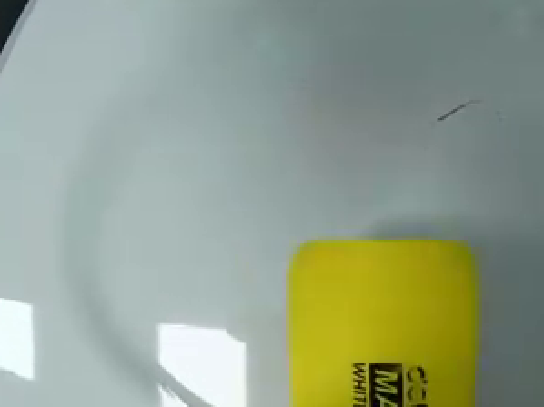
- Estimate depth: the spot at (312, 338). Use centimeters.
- About 8.9cm.
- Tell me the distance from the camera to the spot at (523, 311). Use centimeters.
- About 12.0cm.
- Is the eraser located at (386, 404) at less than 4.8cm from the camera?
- No.
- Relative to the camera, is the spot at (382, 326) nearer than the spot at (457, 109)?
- Yes.
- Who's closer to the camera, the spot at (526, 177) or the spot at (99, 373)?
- The spot at (526, 177).
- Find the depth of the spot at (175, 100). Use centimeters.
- About 18.4cm.
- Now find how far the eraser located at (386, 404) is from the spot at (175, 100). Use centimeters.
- About 16.3cm.
